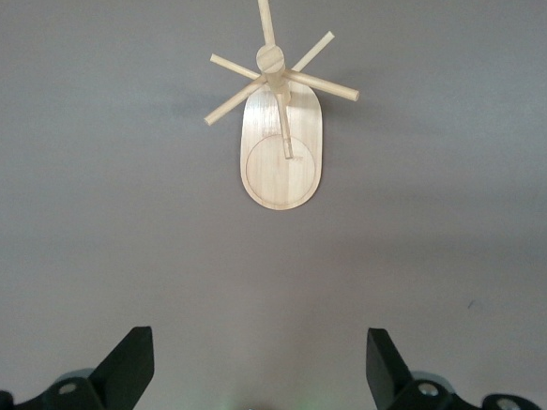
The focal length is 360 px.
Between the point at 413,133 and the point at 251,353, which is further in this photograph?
the point at 251,353

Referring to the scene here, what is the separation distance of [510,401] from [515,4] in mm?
673

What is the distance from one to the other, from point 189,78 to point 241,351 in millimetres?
503

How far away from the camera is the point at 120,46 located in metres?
0.611

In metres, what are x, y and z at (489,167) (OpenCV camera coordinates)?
(0.366, -0.064, 0.605)

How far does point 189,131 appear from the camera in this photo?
2.059 feet

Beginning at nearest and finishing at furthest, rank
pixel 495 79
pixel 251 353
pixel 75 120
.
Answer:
pixel 495 79 → pixel 75 120 → pixel 251 353

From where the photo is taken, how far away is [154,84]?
2.027ft

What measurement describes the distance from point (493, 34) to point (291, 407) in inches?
29.69

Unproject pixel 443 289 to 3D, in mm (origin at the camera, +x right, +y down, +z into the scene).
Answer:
(308, 153, 646)

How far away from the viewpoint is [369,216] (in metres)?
0.632

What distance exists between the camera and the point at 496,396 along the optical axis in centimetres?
9.8

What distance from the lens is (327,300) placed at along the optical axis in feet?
2.174

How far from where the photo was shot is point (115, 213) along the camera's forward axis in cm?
66.0

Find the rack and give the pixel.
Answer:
(280, 143)

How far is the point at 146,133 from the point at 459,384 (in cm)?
74.0

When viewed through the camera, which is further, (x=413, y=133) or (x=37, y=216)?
(x=37, y=216)

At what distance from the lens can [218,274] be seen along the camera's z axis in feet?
2.188
